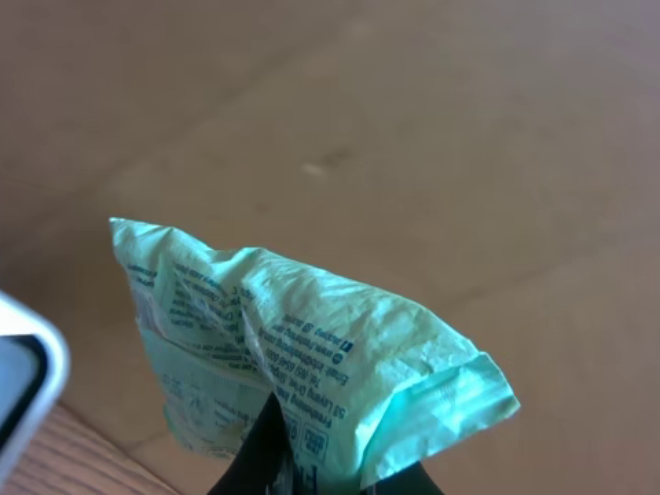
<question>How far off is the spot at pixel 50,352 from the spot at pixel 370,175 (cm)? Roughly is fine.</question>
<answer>16 cm</answer>
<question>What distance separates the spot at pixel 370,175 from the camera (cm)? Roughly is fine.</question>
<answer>20 cm</answer>
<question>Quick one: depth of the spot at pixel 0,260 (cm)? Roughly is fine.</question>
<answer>24 cm</answer>
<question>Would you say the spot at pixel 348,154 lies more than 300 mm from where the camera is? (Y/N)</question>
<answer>N</answer>
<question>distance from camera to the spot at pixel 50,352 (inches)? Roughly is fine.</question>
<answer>7 in</answer>
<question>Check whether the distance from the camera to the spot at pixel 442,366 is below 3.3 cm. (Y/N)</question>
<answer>N</answer>
